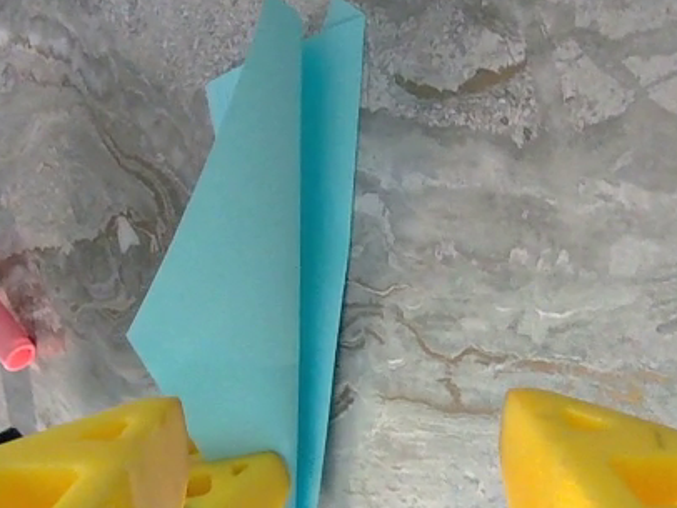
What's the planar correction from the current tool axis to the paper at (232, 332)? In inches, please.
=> Move 1.3 in left and 2.1 in down.
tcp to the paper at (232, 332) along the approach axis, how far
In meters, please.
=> Approx. 0.090 m.
